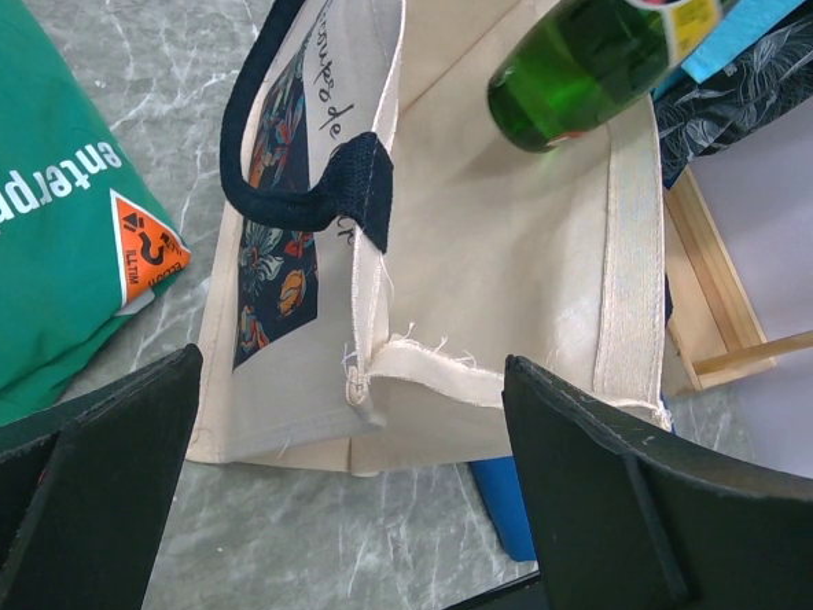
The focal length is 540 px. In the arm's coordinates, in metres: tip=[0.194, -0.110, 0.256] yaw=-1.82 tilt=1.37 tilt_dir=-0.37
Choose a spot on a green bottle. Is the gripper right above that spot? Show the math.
Green bottle: at (631, 22)
Spot straight below the gripper: (158, 471)
Error right in the picture ≈ 0.120 m
Error up in the picture ≈ 0.181 m
Picture right, in the arm's axes = (cos(yaw), sin(yaw)) = (cos(-1.82), sin(-1.82)) = (-0.247, -0.969)
Picture up, in the arm's axes = (-sin(yaw), cos(yaw)) = (0.969, -0.247)
Move = error right * picture right + error up * picture up = 0.120 * (-0.247, -0.969) + 0.181 * (0.969, -0.247) = (0.146, -0.161) m
Target = tip + move = (0.194, -0.110) + (0.146, -0.161) = (0.340, -0.271) m
Length of the move = sqrt(0.146^2 + (-0.161)^2) = 0.217 m
Lined up (within 0.02 m)? 0.217 >= 0.02, so no
